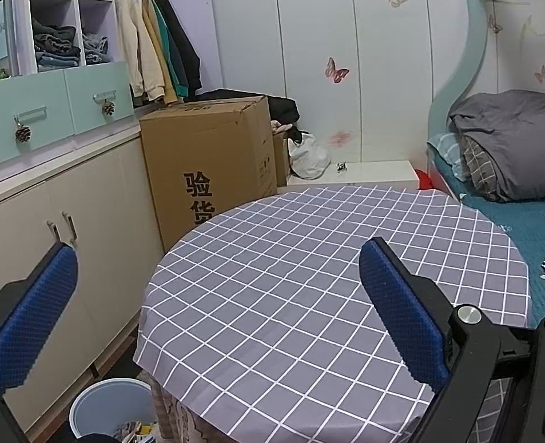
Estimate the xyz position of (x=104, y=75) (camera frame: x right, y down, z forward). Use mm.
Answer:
(-635, -540, 1147)

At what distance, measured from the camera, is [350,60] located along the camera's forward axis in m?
1.630

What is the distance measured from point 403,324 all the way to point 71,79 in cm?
125.2

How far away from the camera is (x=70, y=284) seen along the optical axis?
0.098 m

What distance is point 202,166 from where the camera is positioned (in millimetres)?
1270

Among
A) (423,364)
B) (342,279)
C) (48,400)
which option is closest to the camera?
(423,364)

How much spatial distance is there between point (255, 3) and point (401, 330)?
187.1 cm

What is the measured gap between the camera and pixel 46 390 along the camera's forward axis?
858 mm

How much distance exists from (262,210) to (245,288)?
0.248 meters

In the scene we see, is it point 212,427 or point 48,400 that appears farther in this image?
point 48,400

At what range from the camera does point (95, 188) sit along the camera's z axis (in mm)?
1072

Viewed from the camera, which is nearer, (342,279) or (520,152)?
(342,279)

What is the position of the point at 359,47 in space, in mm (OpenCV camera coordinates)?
(469, -848, 1587)

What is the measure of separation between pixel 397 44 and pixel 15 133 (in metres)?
1.710

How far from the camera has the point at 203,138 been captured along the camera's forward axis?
3.988 feet

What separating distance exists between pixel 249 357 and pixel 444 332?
12.59 inches

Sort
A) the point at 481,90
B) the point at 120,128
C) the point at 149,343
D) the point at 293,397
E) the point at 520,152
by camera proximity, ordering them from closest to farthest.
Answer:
the point at 293,397
the point at 149,343
the point at 520,152
the point at 120,128
the point at 481,90

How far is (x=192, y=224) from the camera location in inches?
55.07

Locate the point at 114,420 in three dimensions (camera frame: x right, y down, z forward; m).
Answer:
(-0.419, 0.614, 0.842)

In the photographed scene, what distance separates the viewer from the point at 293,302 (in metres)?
0.444

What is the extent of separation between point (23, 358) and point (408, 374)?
339mm

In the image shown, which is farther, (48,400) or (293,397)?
(48,400)

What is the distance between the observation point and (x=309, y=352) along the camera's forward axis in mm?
364
